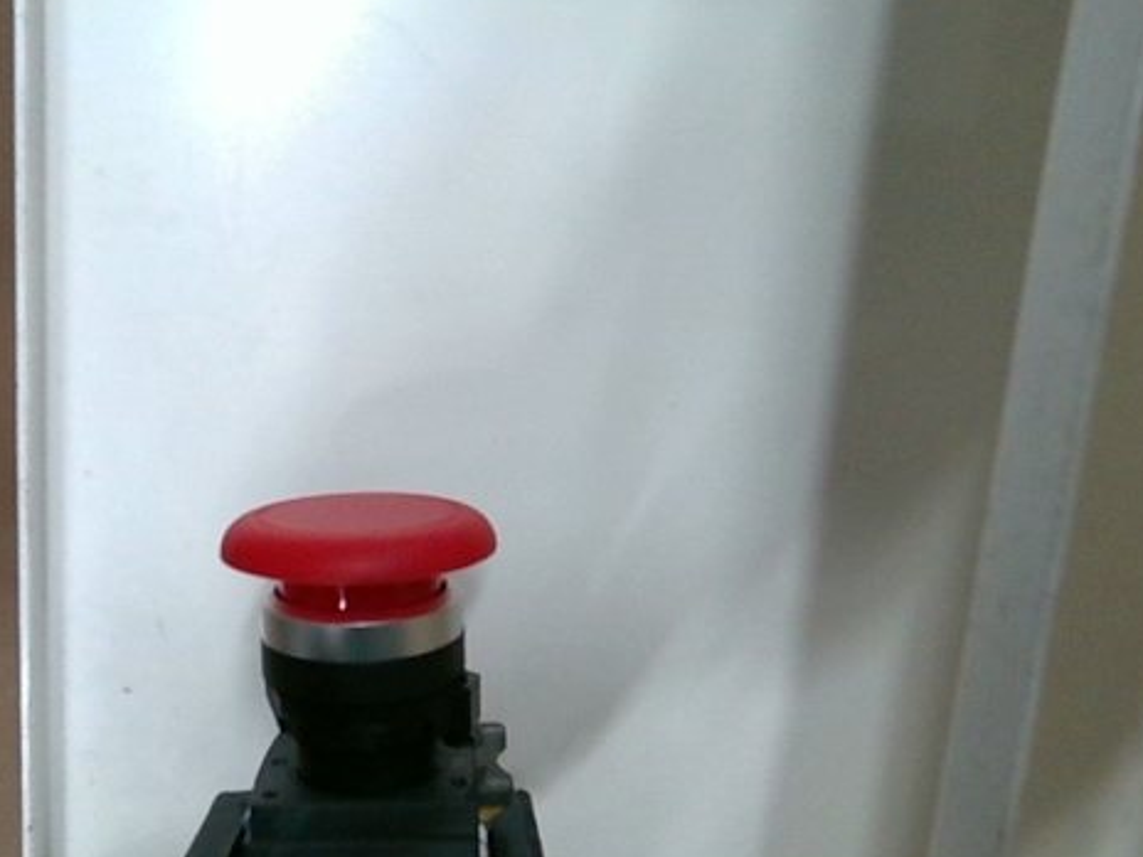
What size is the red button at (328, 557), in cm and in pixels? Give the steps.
Real span ~ 3.7 cm
Edge pixels: (222, 557), (486, 557)
Span in the image = 486 - 222 = 264 px
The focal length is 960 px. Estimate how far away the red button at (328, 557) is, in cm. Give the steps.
Depth = focal length * real span / span in the image = 960 * 3.7 / 264 = 13.5 cm
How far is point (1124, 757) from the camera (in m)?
0.195
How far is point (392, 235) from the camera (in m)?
0.185
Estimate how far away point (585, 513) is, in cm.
19.7
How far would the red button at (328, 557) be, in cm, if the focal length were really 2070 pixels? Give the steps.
Depth = focal length * real span / span in the image = 2070 * 3.7 / 264 = 29.0 cm
